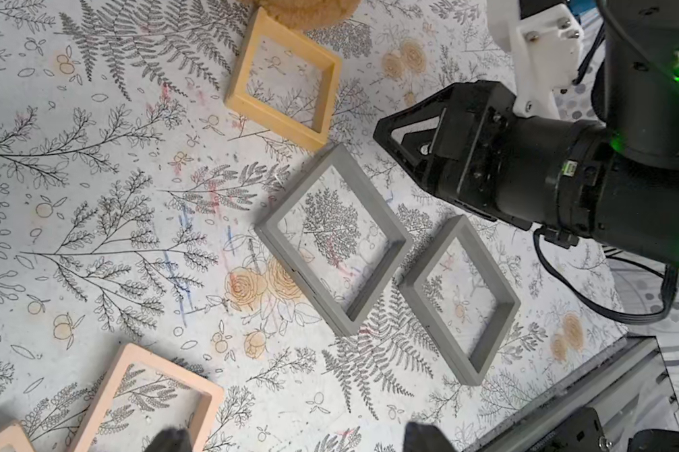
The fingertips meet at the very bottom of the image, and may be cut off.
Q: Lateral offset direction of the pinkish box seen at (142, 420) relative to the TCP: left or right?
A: left
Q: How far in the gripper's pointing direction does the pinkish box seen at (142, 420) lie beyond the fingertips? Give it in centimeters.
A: 12.7 centimeters
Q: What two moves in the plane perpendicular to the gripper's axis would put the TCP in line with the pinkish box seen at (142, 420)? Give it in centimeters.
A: left by 9.1 centimeters and down by 15.9 centimeters
